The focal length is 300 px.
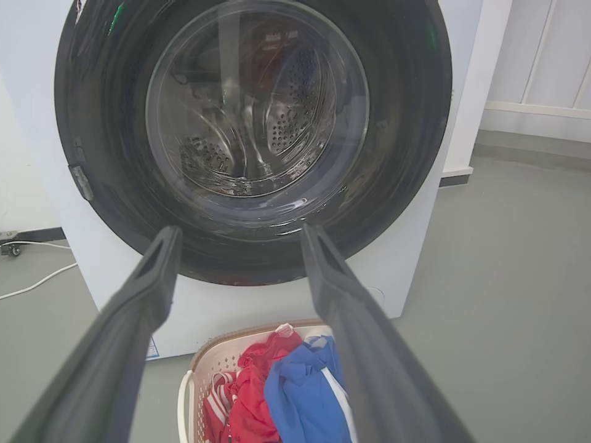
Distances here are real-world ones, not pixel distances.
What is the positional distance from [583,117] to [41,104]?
1892 millimetres

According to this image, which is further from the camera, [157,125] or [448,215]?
[448,215]

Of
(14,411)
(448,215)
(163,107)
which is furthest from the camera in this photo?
(448,215)

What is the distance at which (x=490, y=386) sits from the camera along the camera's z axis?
2.029 ft

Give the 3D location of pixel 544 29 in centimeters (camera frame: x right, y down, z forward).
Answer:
(103.6, -79.9, 129.9)

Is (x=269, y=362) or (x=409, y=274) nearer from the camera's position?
(x=269, y=362)

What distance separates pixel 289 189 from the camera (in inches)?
20.13

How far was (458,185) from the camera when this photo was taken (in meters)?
1.347

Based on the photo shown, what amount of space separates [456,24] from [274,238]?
1.256 ft

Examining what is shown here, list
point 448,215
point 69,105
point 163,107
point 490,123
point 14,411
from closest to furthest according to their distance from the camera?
point 69,105 → point 163,107 → point 14,411 → point 448,215 → point 490,123

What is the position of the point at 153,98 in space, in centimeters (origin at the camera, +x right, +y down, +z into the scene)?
(-18.4, -16.1, 36.3)

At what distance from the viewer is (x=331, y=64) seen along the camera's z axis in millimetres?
402

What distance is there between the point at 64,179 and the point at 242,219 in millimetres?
259

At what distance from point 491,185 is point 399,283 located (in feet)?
3.156

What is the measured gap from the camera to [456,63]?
43.6 cm

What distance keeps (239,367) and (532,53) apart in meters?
1.739

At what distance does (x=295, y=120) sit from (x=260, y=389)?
0.420 meters

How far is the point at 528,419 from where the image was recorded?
0.566 meters

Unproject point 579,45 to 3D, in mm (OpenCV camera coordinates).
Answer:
(1122, -695, 1237)

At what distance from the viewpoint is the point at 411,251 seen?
611mm

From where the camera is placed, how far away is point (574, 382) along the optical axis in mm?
627

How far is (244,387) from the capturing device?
481mm

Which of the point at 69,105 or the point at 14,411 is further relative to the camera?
the point at 14,411
